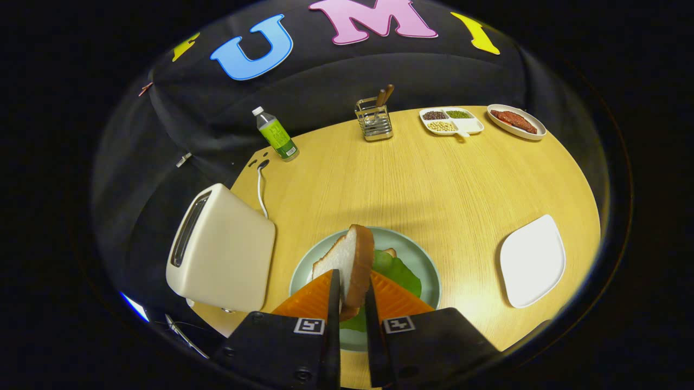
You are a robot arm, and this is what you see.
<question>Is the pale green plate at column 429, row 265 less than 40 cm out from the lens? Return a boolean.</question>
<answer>True</answer>
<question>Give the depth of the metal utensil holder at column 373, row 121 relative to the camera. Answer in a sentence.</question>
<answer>The metal utensil holder at column 373, row 121 sits about 40.0 cm away.</answer>
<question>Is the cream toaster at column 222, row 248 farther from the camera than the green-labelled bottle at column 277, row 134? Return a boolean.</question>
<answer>False</answer>
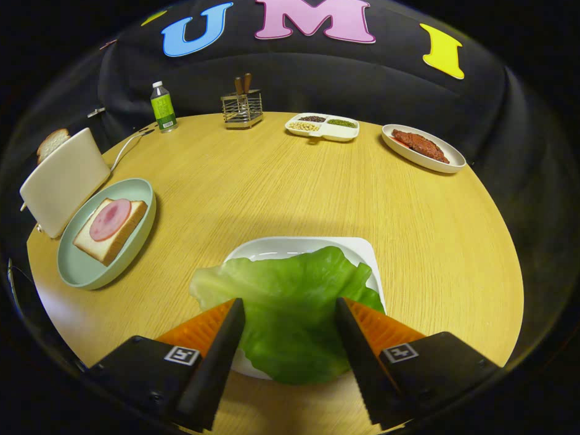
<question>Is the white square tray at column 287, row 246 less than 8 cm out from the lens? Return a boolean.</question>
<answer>False</answer>
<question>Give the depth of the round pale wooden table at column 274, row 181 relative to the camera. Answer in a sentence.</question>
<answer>The round pale wooden table at column 274, row 181 sits about 28.5 cm away.</answer>
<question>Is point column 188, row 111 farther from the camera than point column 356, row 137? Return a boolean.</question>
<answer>True</answer>
